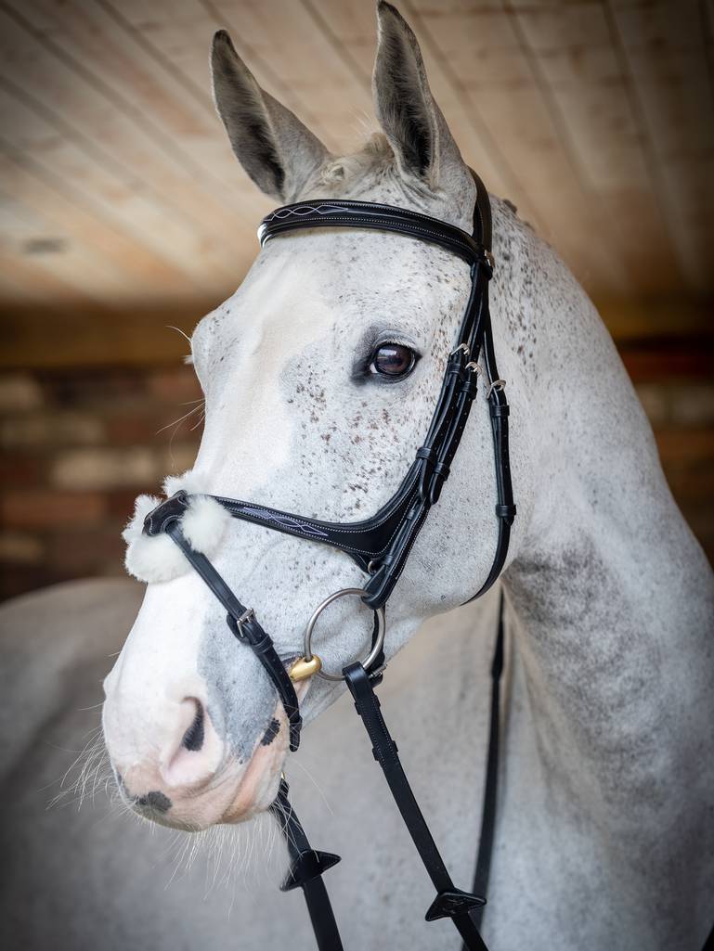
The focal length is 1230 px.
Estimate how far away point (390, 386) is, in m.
1.035
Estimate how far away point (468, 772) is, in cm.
129.1
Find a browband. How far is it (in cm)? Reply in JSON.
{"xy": [372, 222], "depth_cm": 107.7}
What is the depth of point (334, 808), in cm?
136.6
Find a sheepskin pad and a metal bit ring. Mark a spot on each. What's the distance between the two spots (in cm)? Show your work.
Sheepskin pad: at (162, 546), depth ~ 96.7 cm
Metal bit ring: at (318, 611), depth ~ 99.9 cm
Difference in the image plane ~ 13.4 cm
Depth difference = 99.9 - 96.7 = 3.2 cm
Distance = sqrt(difference in the image plane**2 + depth difference**2) = sqrt(13.4**2 + 3.2**2) = 13.8 cm
